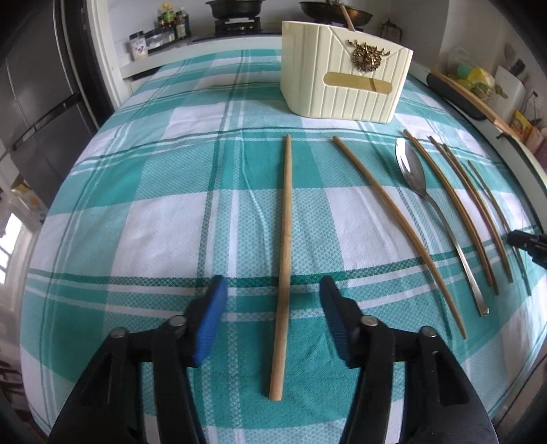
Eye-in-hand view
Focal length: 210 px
the depth at the spot at pixel [196, 63] in centimeters? Reply in plain English.
Depth: 44.0 cm.
Where along the depth axis is the spot at pixel [332, 374], counting from the camera in centimeters? Reply in plain English.
The depth is 9.8 cm.
distance from camera to the spot at pixel [237, 278] in centimeters? Reply in plain English.
About 13.3 cm.
What depth would a depth sensor at the camera report for the spot at pixel [267, 138] in centimeters? Reply in plain English.
It's about 21.5 cm away.
